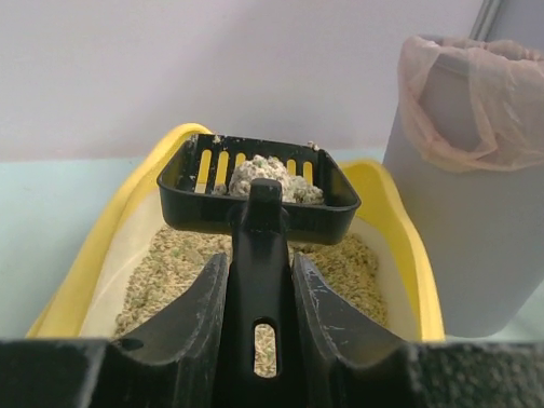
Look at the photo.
The estimated depth of the surface at (479, 201) from the camera is 36.8 cm.
The estimated depth of the surface at (230, 190) from the camera is 24.2 cm.
The estimated depth of the surface at (182, 149) from the camera is 25.7 cm.
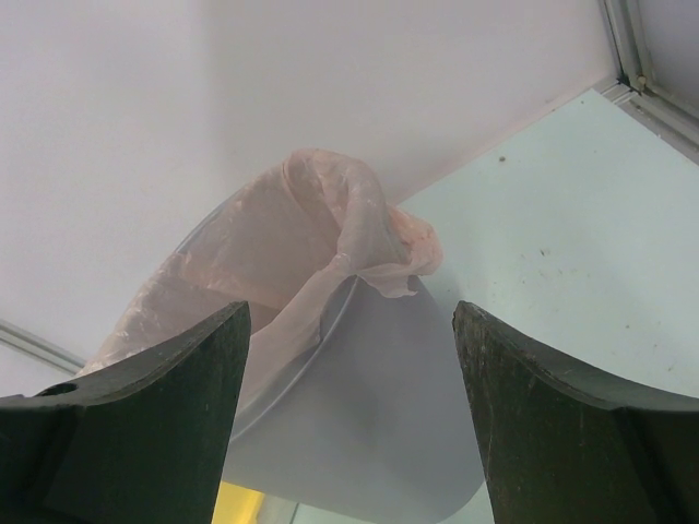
The estimated depth of the surface at (315, 70) from the camera is 58.0 cm.
The estimated depth of the surface at (437, 251) from the camera is 28.3 cm.
The estimated depth of the surface at (317, 38) from the camera is 55.4 cm.
